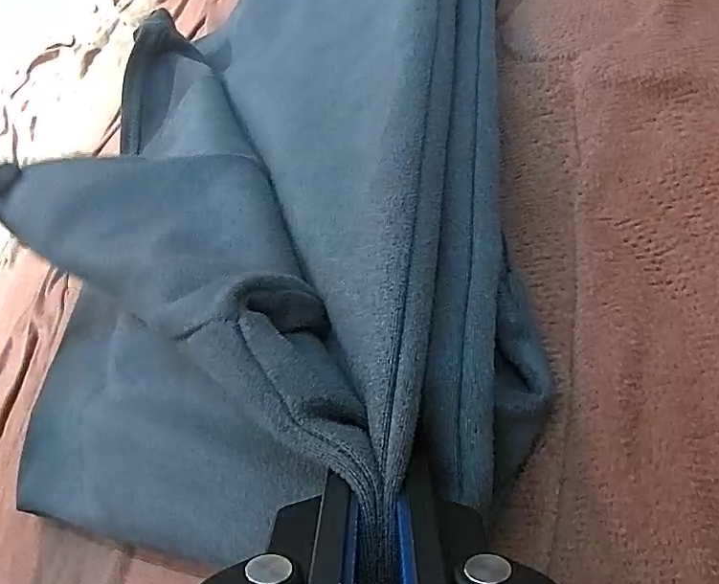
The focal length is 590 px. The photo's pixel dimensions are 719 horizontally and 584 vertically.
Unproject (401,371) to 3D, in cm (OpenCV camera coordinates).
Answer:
(0.8, 1.6, 11.8)

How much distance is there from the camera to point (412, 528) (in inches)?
3.62

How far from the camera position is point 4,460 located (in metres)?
0.39

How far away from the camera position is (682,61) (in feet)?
0.52

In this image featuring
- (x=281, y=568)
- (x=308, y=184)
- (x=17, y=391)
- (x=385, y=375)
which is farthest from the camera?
(x=17, y=391)

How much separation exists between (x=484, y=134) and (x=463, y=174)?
0.02 metres

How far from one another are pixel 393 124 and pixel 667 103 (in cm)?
8.4

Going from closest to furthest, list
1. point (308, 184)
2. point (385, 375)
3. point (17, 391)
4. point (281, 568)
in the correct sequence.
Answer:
point (281, 568) → point (385, 375) → point (308, 184) → point (17, 391)

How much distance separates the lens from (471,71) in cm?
16.8

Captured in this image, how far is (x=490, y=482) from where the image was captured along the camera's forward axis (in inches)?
4.61

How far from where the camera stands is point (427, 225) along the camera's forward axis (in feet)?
0.44

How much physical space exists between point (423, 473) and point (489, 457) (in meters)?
0.02

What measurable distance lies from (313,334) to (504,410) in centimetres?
4.7

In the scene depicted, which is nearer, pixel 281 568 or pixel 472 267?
pixel 281 568

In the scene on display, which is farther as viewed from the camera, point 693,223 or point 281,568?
point 693,223

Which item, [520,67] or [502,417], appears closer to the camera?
[502,417]

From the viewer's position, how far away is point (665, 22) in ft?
0.56

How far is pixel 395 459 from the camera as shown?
0.354 feet

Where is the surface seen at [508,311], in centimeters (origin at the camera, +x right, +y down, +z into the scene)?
(3.5, 0.5, 14.0)

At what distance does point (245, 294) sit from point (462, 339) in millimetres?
52

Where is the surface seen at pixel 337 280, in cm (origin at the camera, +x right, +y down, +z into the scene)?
(-0.5, -0.3, 14.1)

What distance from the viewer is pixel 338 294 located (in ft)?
0.46

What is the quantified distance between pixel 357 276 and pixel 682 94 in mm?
113
